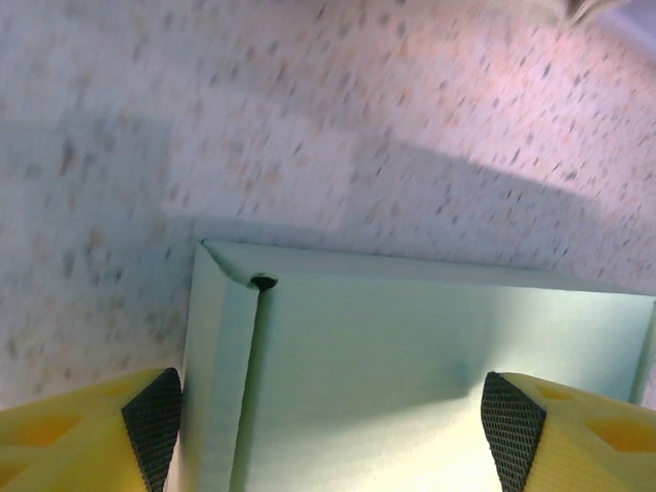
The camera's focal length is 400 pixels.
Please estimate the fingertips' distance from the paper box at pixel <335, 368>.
It measures 1.5 centimetres.
